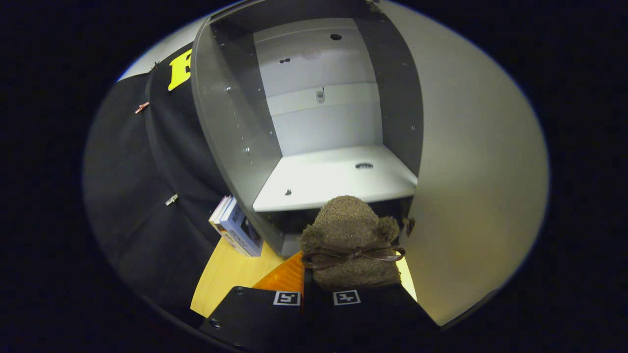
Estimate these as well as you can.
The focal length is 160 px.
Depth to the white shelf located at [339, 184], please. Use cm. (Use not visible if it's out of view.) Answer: 32
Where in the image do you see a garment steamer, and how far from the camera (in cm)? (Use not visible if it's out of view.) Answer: not visible
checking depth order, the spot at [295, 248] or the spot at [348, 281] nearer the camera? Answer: spot at [348, 281]
